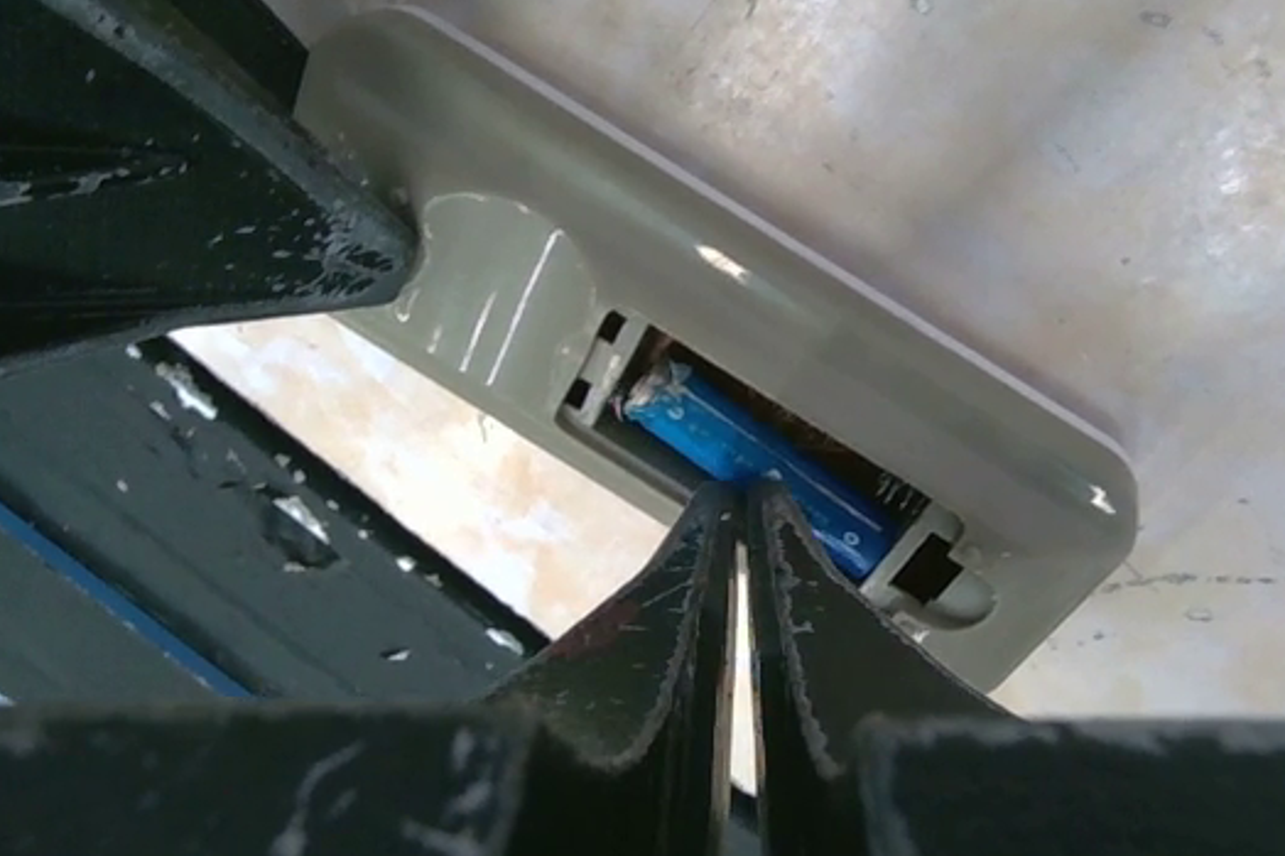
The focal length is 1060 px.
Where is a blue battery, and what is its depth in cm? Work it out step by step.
Location: (675, 403)
Endpoints: (641, 381), (883, 553)
Size in the image = sqrt((883 - 641)**2 + (553 - 381)**2) = 297 px
Real size ~ 4.1 cm
Depth = focal length * real size / size in the image = 1060 * 4.1 / 297 = 14.6 cm
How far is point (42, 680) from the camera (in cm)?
23.8
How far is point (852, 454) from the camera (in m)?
0.148
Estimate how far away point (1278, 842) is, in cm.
3.1
